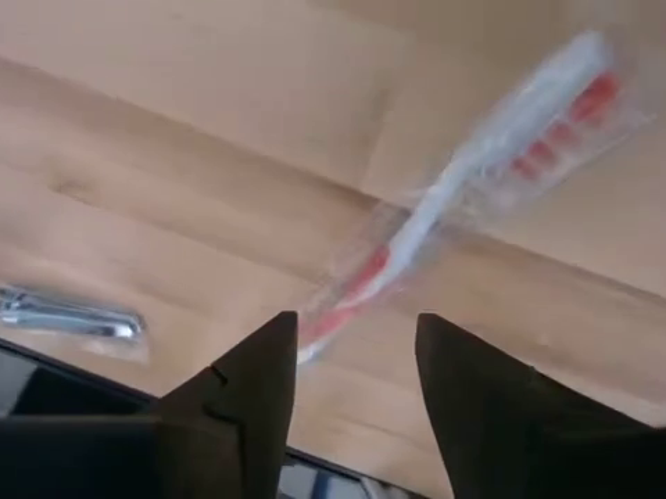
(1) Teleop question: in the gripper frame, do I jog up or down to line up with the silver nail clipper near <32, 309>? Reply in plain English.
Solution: In gripper coordinates, pointing straight at the silver nail clipper near <32, 309> requires the gripper to move down.
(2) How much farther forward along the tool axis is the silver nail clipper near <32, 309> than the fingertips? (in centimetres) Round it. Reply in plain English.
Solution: Measured along the approach axis, the fingertips are short of the silver nail clipper near <32, 309> by 10 cm.
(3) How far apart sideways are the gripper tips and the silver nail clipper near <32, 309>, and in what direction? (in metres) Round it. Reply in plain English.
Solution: The left/right displacement of the silver nail clipper near <32, 309> relative to the tool tip is 0.16 m to the left.
